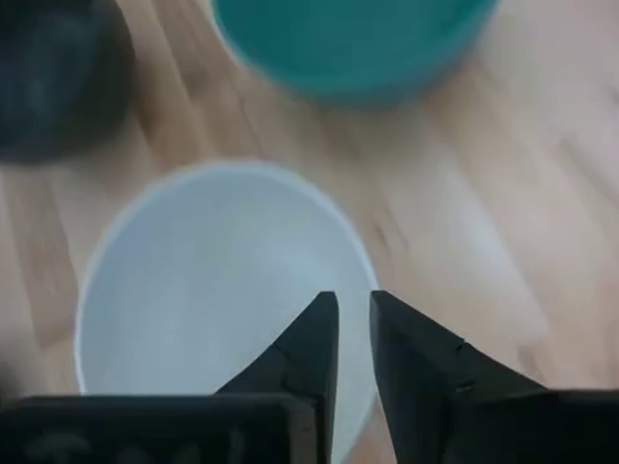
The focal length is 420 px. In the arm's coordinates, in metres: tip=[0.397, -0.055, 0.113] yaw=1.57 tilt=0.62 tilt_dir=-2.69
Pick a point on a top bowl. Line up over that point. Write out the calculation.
Top bowl: pixel (352, 50)
Where the gripper would land: (401, 309)
Gap right in the image ≈ -0.023 m
Gap up in the image ≈ 0.158 m
Image right, in the arm's axes = (cos(yaw), sin(yaw)) = (cos(1.57), sin(1.57)) = (0.001, 1.000)
Image up, in the arm's axes = (-sin(yaw), cos(yaw)) = (-1.000, 0.001)
Move = gap right · image right + gap up · image up = -0.023 · (0.001, 1.000) + 0.158 · (-1.000, 0.001) = (-0.158, -0.023) m
New position = tip + move = (0.397, -0.055) + (-0.158, -0.023) = (0.239, -0.078) m
Length of the move = √((-0.158)² + (-0.023)²) = 0.160 m
Lined up before moving (within 0.02 m)? 0.160 ≥ 0.02, so no
